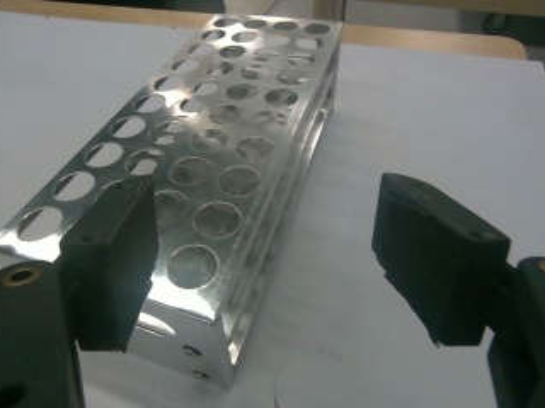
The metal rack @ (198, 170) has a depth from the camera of 0.167m.
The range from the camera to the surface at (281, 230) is 0.212m.
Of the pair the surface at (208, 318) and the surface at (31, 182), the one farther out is the surface at (31, 182).
